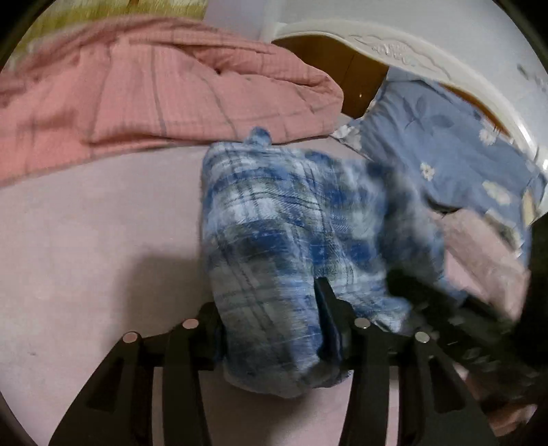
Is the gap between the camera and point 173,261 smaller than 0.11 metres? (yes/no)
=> no
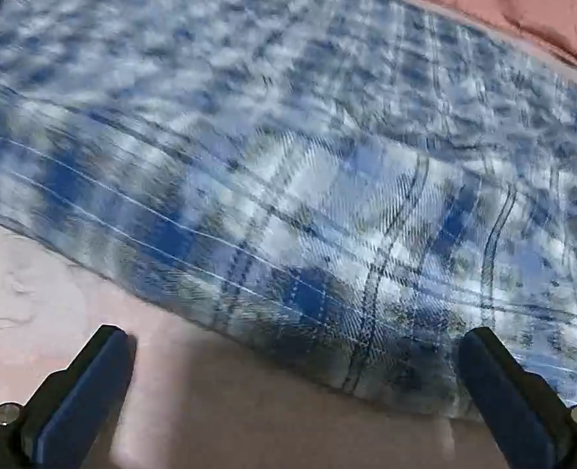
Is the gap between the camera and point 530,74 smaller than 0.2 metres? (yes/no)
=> no
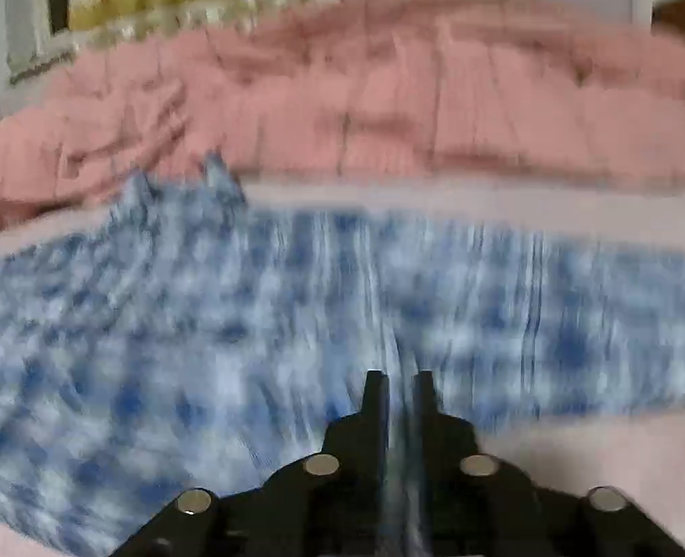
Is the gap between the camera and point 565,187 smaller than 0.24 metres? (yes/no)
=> no
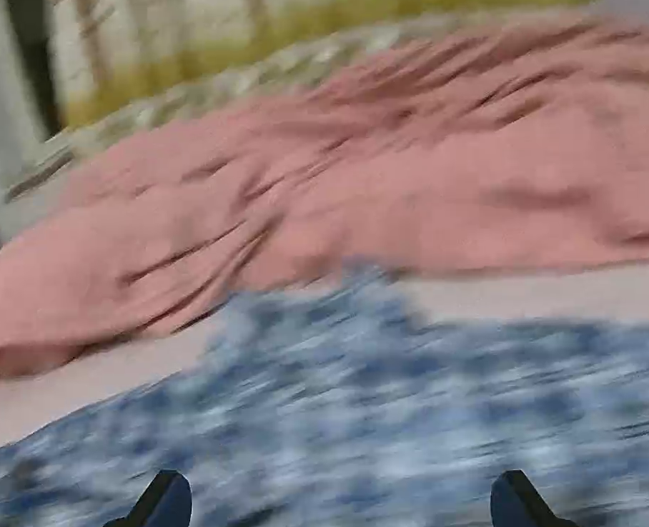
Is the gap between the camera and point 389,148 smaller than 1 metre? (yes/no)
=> yes
